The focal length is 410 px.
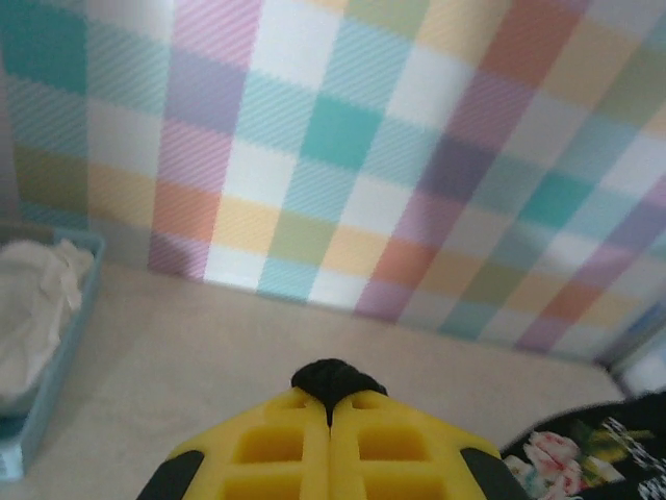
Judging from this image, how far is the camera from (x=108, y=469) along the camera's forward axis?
1.350 ft

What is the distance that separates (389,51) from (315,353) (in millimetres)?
424

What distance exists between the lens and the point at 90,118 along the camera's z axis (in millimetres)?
496

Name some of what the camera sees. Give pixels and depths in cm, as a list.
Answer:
- small black tuft (335, 380): 8.5 cm

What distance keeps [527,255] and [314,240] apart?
14.03 inches

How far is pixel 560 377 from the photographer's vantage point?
0.770m

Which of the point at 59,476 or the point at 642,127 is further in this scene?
the point at 642,127

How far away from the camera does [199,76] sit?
18.74 inches

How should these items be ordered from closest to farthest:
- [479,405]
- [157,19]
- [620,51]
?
[157,19] < [620,51] < [479,405]

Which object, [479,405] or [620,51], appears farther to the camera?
[479,405]

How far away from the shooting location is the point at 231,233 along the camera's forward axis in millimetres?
612

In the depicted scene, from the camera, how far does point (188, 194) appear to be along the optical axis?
1.865 ft

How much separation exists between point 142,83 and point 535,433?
1.945 ft

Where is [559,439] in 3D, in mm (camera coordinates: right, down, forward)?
(239, 193, 416)

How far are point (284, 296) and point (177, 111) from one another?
334 mm

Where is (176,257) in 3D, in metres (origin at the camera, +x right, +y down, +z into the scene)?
(-0.233, 0.010, 0.632)

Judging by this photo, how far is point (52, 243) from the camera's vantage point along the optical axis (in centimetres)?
52.9

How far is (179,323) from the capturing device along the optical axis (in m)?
0.580
